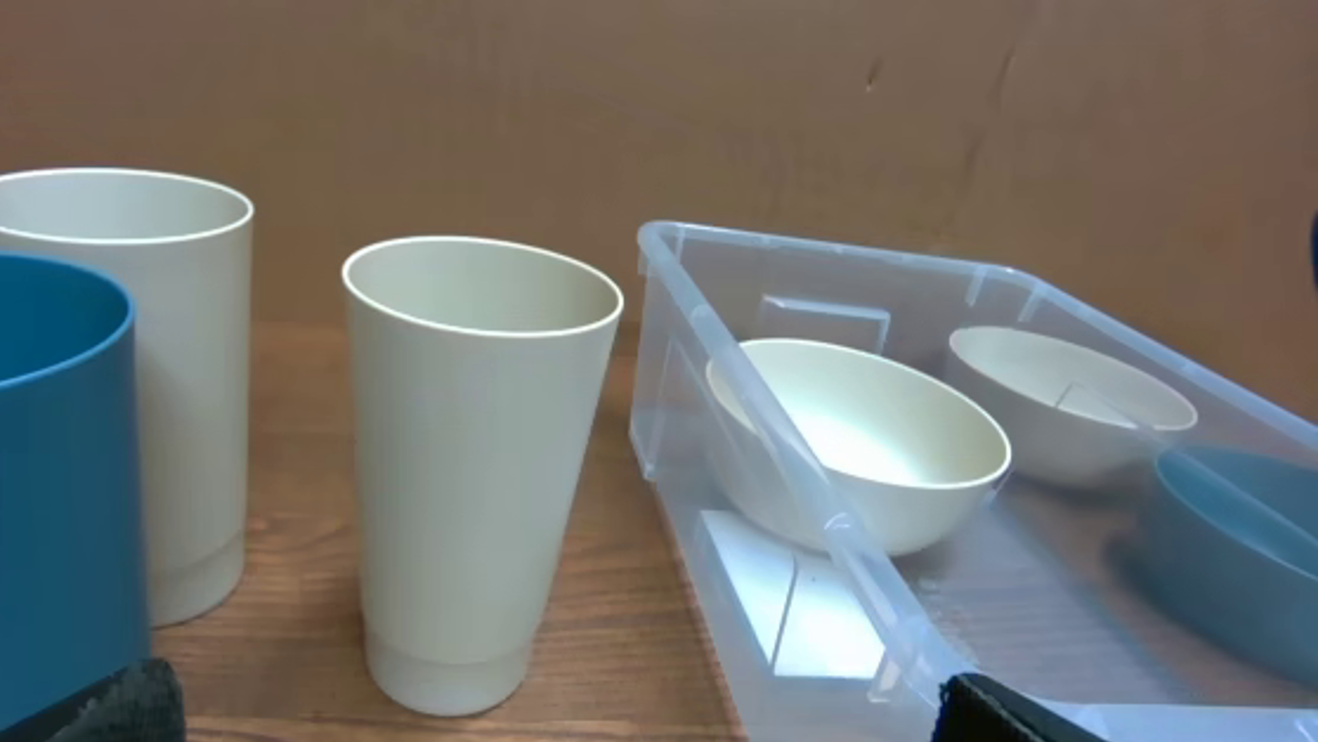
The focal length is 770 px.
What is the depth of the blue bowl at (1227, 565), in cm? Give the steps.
True span: about 9.5 cm
Edges: (1219, 644), (1258, 457)
Apparent span = sqrt((1258 - 1219)^2 + (644 - 457)^2) = 191 px
Distance = focal length * true span / apparent span = 770 * 9.5 / 191 = 38.3 cm
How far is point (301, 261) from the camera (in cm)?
57.6
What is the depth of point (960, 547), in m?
0.452
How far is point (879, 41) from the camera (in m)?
0.532
